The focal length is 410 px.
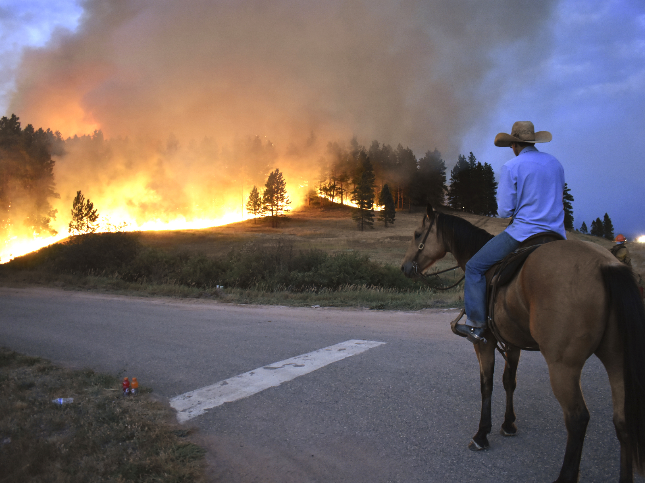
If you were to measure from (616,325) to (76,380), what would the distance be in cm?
661

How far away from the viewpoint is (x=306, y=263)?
68.8ft

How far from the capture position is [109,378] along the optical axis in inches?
237

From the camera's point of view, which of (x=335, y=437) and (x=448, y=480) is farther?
(x=335, y=437)

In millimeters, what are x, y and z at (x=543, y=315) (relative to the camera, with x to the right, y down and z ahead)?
(1628, 545, 2985)

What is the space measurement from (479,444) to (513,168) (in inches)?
99.8

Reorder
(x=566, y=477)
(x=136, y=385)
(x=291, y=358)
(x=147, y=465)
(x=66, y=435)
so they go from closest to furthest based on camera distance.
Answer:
(x=566, y=477) → (x=147, y=465) → (x=66, y=435) → (x=136, y=385) → (x=291, y=358)

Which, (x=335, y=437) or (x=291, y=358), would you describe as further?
(x=291, y=358)

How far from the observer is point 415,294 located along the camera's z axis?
16351 millimetres

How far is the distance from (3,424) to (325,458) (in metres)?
3.74

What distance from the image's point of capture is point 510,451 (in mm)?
3639

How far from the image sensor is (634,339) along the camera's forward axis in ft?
8.88

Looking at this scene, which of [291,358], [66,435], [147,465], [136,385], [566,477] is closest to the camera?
[566,477]

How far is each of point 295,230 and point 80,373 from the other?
6422 cm

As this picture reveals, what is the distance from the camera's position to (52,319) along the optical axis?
11194 millimetres

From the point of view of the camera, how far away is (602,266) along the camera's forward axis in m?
2.84

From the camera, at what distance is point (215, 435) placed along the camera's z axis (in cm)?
421

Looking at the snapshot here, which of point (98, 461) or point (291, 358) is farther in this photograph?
point (291, 358)

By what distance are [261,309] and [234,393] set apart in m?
8.00

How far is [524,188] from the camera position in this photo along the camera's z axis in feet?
12.1

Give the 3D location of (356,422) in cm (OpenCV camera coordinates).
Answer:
(36, 191, 433)

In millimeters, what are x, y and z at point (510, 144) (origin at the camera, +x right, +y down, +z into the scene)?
(1906, -984, 4115)

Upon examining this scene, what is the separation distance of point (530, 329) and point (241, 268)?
719 inches
